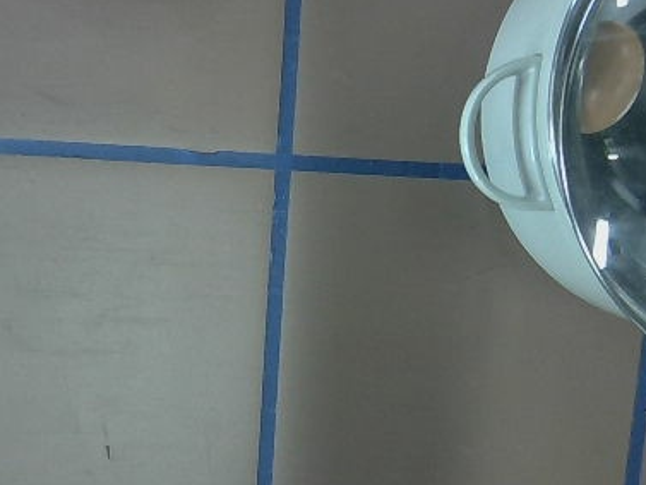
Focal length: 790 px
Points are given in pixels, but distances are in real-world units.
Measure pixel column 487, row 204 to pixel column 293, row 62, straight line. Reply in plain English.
Straight-line distance, pixel column 487, row 204 to pixel column 293, row 62: 15.0 cm.
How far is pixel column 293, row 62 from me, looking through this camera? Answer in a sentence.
Measured from the camera, pixel column 293, row 62 is 48.5 cm away.
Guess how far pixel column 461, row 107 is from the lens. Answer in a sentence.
Pixel column 461, row 107 lies at roughly 49.4 cm from the camera.
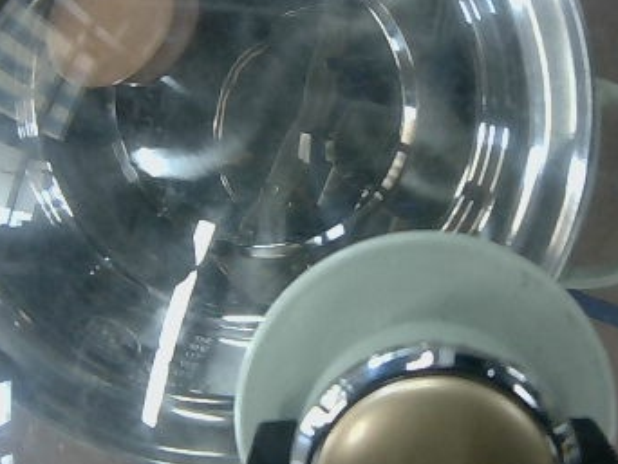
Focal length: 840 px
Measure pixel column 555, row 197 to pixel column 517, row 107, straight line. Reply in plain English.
Straight-line distance, pixel column 555, row 197 to pixel column 517, row 107: 3.4 cm.
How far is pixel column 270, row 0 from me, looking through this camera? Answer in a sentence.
Measured from the camera, pixel column 270, row 0 is 24.5 cm away.
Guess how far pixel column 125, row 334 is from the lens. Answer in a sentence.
Pixel column 125, row 334 lies at roughly 25.3 cm from the camera.
